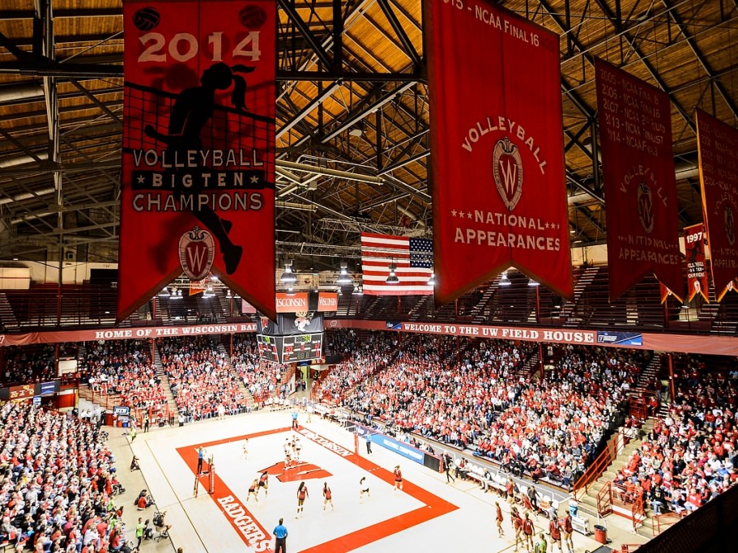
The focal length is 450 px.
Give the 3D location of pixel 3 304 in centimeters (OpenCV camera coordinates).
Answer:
(-2010, 151, 2408)

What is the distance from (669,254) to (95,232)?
33194 mm

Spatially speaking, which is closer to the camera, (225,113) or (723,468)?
(225,113)

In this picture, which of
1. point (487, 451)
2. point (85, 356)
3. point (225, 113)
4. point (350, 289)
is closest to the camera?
point (225, 113)

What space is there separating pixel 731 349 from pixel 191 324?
28.0 metres

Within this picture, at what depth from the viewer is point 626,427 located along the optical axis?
16.7m

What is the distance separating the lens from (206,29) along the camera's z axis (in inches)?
153

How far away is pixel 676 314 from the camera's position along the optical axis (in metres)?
18.9

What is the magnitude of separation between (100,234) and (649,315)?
107ft

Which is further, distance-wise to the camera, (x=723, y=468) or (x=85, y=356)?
(x=85, y=356)

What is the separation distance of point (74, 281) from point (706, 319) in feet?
113

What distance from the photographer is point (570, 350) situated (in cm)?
2287

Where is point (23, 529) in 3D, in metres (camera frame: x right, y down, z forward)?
(-8.35, 6.13, 10.60)

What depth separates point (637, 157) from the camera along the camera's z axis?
578 cm

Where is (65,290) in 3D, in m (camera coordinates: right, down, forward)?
(-18.50, 0.84, 26.75)

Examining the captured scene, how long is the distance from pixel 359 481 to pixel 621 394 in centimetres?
1090

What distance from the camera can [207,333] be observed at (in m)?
29.6

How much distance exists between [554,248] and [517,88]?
1644 mm

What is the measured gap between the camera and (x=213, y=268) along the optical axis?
11.7ft

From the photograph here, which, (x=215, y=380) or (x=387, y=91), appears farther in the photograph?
(x=215, y=380)

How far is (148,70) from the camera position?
3716 millimetres

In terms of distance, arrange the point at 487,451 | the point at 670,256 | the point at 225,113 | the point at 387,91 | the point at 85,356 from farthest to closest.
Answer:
the point at 85,356 → the point at 487,451 → the point at 387,91 → the point at 670,256 → the point at 225,113

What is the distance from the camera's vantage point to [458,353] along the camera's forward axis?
26626 millimetres
